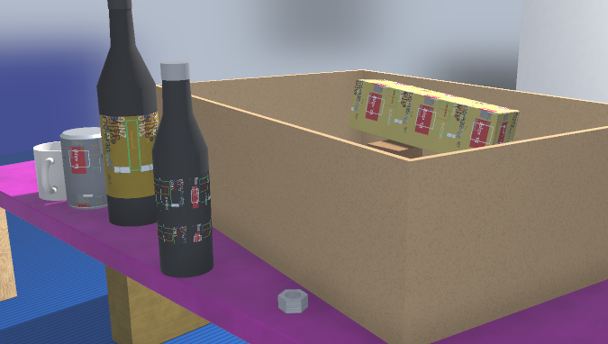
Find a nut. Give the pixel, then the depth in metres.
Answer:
[293, 301], 0.637 metres

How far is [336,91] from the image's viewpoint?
3.907 feet

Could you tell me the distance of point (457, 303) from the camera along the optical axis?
0.588 m

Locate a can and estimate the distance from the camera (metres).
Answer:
[84, 167], 0.952 metres

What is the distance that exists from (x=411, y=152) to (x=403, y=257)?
49.1cm

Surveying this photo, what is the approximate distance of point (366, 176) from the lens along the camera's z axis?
22.64 inches

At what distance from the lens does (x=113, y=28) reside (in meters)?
0.854

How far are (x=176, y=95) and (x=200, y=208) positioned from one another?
0.123 meters

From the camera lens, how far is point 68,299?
8.528 feet

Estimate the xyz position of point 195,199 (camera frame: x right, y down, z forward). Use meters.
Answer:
(-0.117, 0.030, 0.710)

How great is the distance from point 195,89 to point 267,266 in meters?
0.398

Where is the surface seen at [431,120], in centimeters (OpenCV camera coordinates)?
(15.9, -6.4, 82.2)

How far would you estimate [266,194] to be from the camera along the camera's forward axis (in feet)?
2.439

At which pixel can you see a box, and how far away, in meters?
(429,117), 0.824 meters

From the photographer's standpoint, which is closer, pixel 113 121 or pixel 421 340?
pixel 421 340

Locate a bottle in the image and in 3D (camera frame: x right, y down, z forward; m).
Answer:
[181, 180], at (-0.129, 0.009, 0.700)

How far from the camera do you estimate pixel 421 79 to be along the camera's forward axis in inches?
42.43

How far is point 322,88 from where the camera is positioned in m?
1.173

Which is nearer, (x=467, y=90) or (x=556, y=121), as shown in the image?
(x=556, y=121)

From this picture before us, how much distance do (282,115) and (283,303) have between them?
549 millimetres

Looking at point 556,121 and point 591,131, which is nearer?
point 591,131
